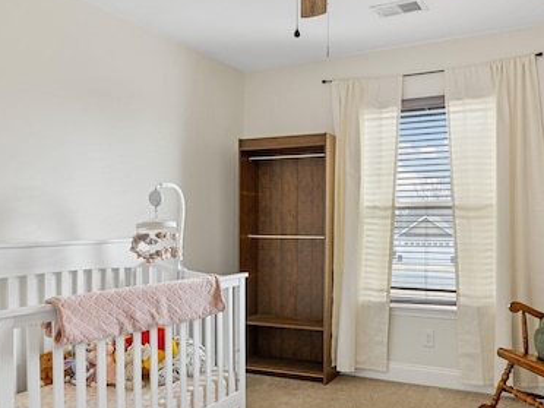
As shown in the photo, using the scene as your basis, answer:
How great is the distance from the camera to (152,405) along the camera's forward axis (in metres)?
2.45

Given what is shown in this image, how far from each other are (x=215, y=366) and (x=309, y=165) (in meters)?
1.91

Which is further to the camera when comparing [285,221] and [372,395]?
[285,221]

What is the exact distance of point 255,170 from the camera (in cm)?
457

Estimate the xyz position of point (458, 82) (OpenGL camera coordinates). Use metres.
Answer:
(1.29, 0.84, -3.81)

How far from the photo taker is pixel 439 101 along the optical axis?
394 centimetres

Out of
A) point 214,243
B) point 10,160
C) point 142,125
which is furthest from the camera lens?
point 214,243

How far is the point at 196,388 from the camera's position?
2.74m

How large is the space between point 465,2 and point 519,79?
739 millimetres

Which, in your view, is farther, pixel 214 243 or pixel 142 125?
pixel 214 243

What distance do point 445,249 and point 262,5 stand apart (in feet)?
6.89

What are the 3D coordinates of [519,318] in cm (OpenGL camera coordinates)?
(162, -75, -355)

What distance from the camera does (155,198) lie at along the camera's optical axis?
10.2ft

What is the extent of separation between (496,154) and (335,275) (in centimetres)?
141

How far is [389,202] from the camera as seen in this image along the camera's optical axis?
3992 mm

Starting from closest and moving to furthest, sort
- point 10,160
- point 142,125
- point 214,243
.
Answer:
point 10,160 → point 142,125 → point 214,243

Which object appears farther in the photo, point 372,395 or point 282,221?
point 282,221

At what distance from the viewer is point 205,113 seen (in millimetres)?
4199

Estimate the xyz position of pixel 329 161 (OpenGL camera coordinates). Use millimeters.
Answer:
(429, 313, -4066)

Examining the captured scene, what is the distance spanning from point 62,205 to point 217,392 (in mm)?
1318

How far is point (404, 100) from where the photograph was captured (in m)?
4.05

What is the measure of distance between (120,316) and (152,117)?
5.77 feet

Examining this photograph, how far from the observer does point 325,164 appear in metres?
4.16
